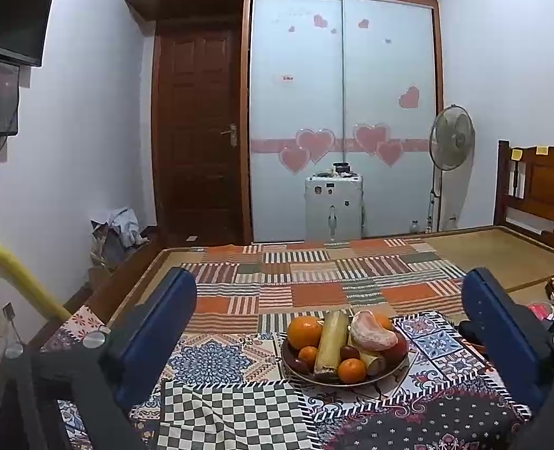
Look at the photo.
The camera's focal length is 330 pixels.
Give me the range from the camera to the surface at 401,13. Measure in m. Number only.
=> 2.08
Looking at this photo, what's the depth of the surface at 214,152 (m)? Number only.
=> 2.92
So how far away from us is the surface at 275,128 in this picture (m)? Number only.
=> 2.33
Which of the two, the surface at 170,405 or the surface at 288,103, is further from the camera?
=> surface at 288,103
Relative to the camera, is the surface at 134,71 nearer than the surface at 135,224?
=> no
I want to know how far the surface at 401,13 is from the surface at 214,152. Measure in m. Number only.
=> 2.02
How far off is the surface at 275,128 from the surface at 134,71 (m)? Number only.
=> 1.45
